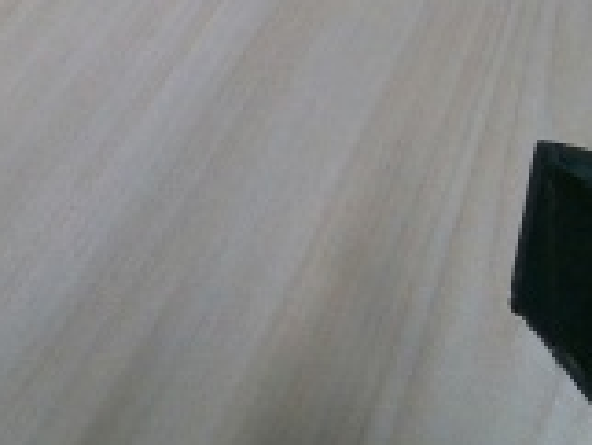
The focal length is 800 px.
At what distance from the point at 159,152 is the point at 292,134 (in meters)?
0.03

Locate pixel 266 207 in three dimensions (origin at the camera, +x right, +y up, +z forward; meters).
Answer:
(-0.006, 0.003, 0.158)

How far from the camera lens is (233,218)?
15.6 centimetres

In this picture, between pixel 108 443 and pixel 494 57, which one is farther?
pixel 494 57

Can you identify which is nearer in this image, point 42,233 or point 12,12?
point 42,233

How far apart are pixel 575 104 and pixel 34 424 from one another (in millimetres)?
125

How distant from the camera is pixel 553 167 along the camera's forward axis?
0.10 metres

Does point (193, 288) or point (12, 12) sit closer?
point (193, 288)

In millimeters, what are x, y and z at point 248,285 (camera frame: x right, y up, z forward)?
(-9, -11, 151)

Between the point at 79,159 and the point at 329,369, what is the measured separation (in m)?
0.06

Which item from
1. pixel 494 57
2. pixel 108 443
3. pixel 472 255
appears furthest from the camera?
pixel 494 57

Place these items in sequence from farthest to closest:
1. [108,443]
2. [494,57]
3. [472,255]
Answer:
1. [494,57]
2. [472,255]
3. [108,443]

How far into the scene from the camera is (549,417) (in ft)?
0.48

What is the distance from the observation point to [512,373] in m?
0.15

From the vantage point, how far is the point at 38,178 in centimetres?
15.4

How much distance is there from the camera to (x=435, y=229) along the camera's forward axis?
0.525 ft

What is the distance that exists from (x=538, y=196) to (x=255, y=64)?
0.09m

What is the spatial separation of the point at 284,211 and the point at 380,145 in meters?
0.03

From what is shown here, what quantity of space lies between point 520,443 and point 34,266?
3.55 inches

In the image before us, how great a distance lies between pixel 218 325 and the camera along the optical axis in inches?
5.77

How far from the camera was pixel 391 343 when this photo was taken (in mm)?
149

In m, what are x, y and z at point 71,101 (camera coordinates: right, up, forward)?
(-0.047, 0.025, 0.163)

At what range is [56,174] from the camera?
0.508 feet
